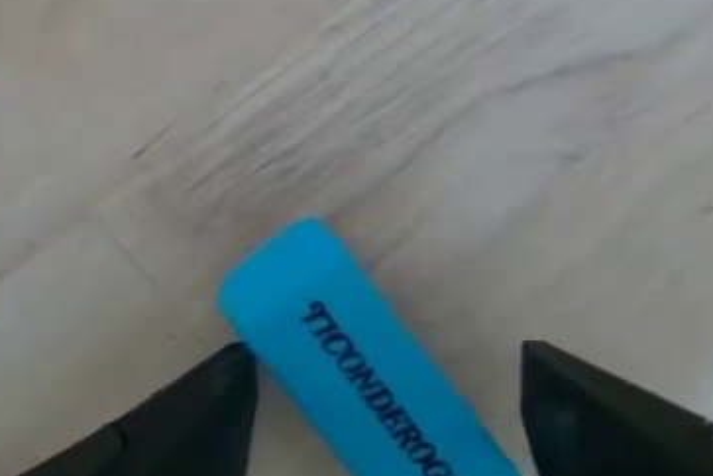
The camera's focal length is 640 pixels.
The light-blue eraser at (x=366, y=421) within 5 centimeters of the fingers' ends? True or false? true
